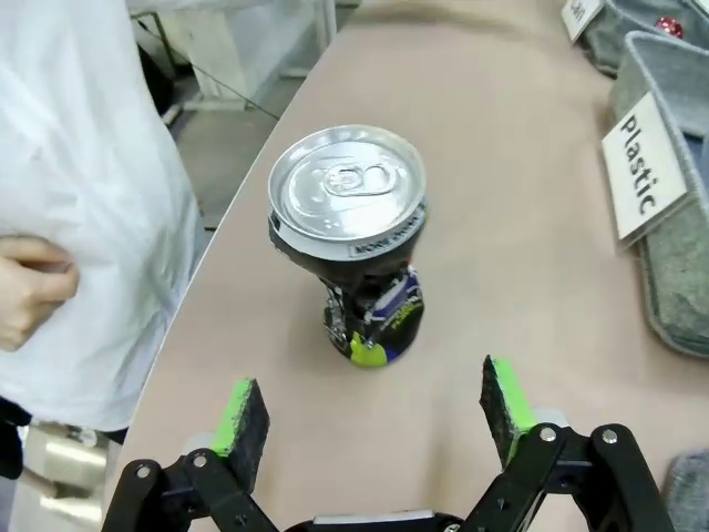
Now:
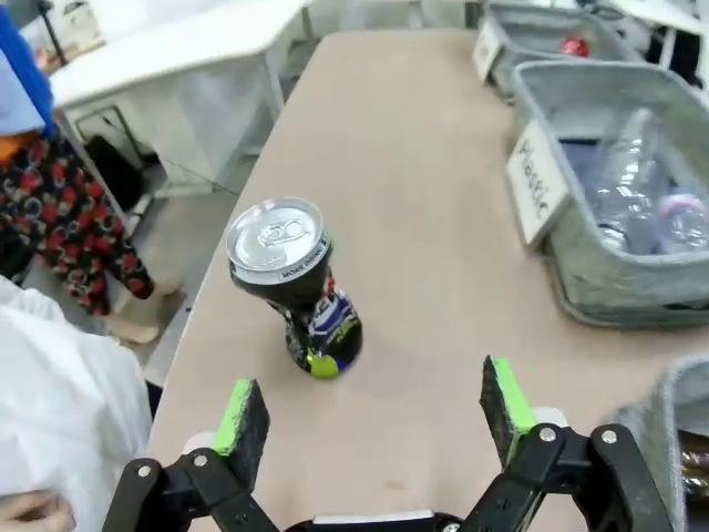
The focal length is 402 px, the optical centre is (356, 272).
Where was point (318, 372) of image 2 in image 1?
[361, 361]
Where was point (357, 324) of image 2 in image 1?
[419, 307]
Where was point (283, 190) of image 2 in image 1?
[335, 116]
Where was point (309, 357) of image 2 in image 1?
[353, 342]
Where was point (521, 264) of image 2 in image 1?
[609, 262]
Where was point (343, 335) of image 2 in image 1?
[401, 320]
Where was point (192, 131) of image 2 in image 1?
[232, 45]
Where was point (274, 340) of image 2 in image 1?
[311, 308]
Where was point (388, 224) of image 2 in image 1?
[462, 180]
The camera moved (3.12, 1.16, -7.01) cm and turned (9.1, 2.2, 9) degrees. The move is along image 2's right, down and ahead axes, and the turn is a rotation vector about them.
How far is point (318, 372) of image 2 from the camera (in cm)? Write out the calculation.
Same point in image 1: (361, 361)
Lens distortion: small
Corrected for the turn = (361, 361) rotated by (-9.1, -2.2, -9) degrees = (365, 430)
Parallax in y = 430 - 372 = 58 px
Pixels from centre = 430 - 272 = 158 px
Depth = (focal length × move down - pixels from centre × move ahead) / parallax = (402 × 1.16 - 158 × (-7.01)) / 58 = (466.32 - (-1107.58)) / 58 = 1573.9 / 58 = 27.1 cm
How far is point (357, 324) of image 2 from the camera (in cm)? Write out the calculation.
Same point in image 1: (419, 307)
Lens distortion: small
Corrected for the turn = (419, 307) rotated by (-9.1, -2.2, -9) degrees = (415, 363)
Parallax in x = 415 - 357 = 58 px
Pixels from centre = 415 - 356 = 59 px
Depth = (focal length × move right - pixels from centre × move ahead) / parallax = (402 × 3.12 - 59 × (-7.01)) / 58 = (1254.24 - (-413.59)) / 58 = 1667.83 / 58 = 28.8 cm
